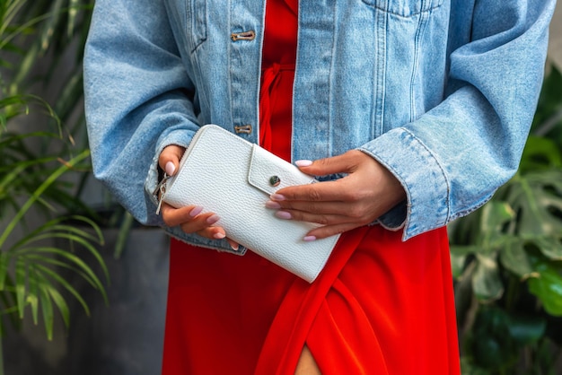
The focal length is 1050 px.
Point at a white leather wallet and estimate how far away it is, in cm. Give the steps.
Position in the image: (245, 198)
Edge pixels: (189, 144), (322, 266)
Span in pixels = sqrt((322 - 189)^2 + (266 - 144)^2) = 180 px
Real span ≈ 20.0 cm
Distance from the camera = focal length * real span / span in pixels = 1050 * 20.0 / 180 = 116.7 cm
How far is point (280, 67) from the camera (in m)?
1.228
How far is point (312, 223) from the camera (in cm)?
116.6
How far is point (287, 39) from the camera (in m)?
1.218
